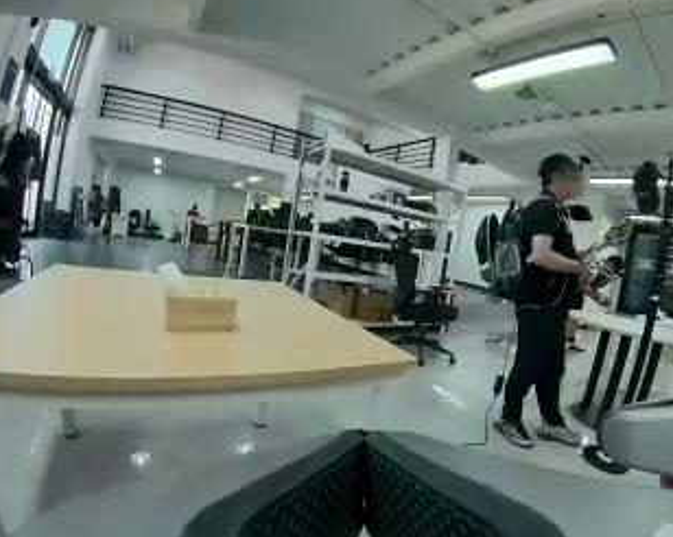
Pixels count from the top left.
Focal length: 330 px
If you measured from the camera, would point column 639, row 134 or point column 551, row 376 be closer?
point column 551, row 376

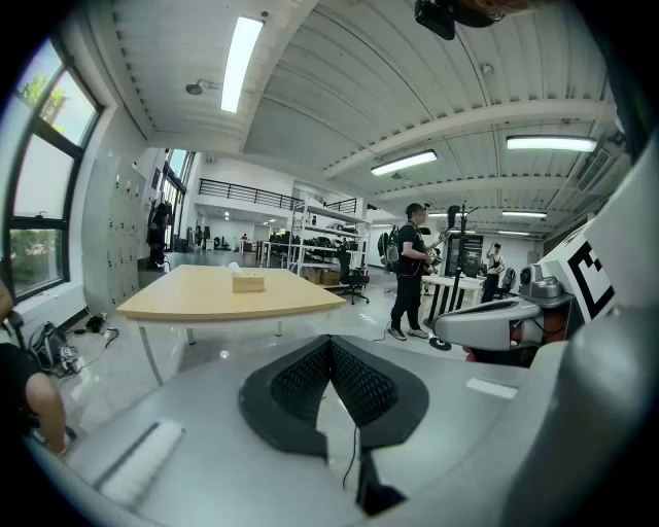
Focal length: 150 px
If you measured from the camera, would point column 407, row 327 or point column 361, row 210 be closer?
point column 407, row 327

